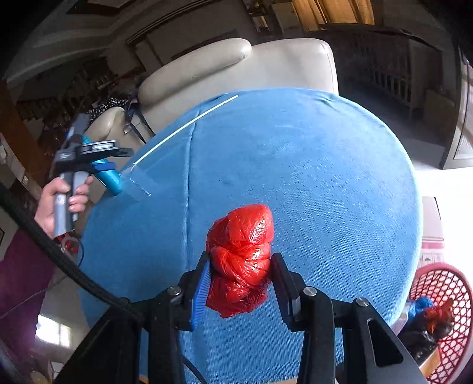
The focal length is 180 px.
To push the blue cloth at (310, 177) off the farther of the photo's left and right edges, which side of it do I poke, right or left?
right
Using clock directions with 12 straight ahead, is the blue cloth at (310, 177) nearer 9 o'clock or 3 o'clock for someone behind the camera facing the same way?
3 o'clock
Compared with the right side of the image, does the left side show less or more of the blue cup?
more
